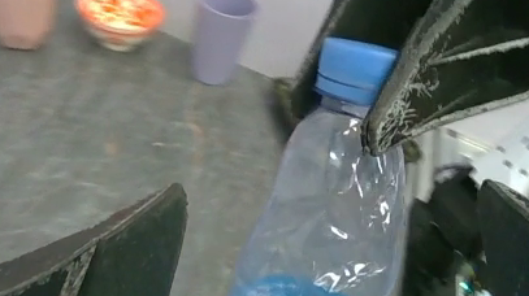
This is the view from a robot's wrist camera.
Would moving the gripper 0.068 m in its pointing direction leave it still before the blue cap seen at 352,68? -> no
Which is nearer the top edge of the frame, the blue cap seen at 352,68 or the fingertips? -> the blue cap seen at 352,68
